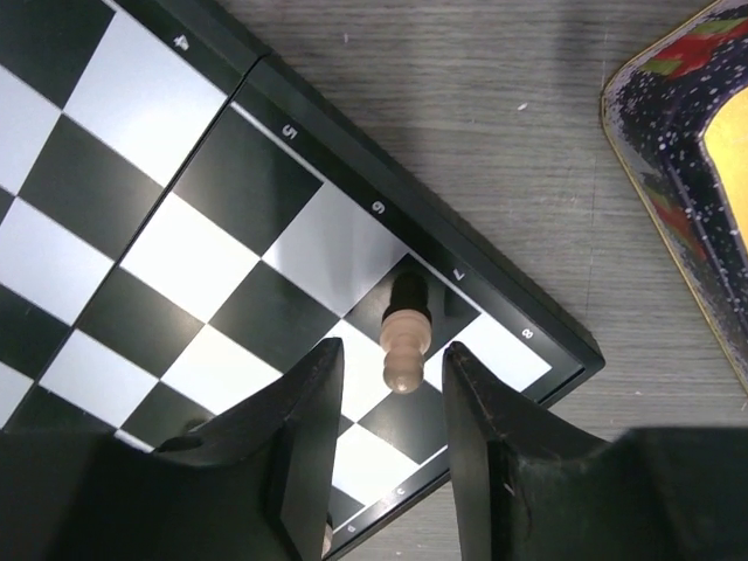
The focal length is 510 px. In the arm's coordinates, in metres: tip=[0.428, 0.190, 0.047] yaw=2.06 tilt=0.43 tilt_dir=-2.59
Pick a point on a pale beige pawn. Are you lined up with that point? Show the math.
Pale beige pawn: pixel (407, 330)
Going straight down, the gripper lands at: (389, 347)
Gap right in the picture ≈ 0.005 m
Gap up in the picture ≈ 0.004 m
Picture right, in the arm's axes = (cos(yaw), sin(yaw)) = (cos(2.06), sin(2.06)) = (-0.470, 0.883)
Picture up, in the arm's axes = (-sin(yaw), cos(yaw)) = (-0.883, -0.470)
Move = gap right × picture right + gap up × picture up = 0.005 × (-0.470, 0.883) + 0.004 × (-0.883, -0.470) = (-0.006, 0.003) m
Target = tip + move = (0.428, 0.190) + (-0.006, 0.003) = (0.422, 0.193) m
Distance to move = √((-0.006)² + 0.003²) = 0.007 m
Lined up (within 0.02 m)? 0.007 < 0.02, so yes
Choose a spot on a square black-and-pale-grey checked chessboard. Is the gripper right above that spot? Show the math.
Square black-and-pale-grey checked chessboard: pixel (156, 239)
Going straight down, the gripper lands at: (389, 347)
Gap right in the picture ≈ -0.070 m
Gap up in the picture ≈ 0.028 m
Picture right, in the arm's axes = (cos(yaw), sin(yaw)) = (cos(2.06), sin(2.06)) = (-0.470, 0.883)
Picture up, in the arm's axes = (-sin(yaw), cos(yaw)) = (-0.883, -0.470)
Move = gap right × picture right + gap up × picture up = -0.070 × (-0.470, 0.883) + 0.028 × (-0.883, -0.470) = (0.008, -0.075) m
Target = tip + move = (0.428, 0.190) + (0.008, -0.075) = (0.436, 0.115) m
Distance to move = √(0.008² + (-0.075)²) = 0.075 m
Lined up (within 0.02 m)? 0.075 ≥ 0.02, so no
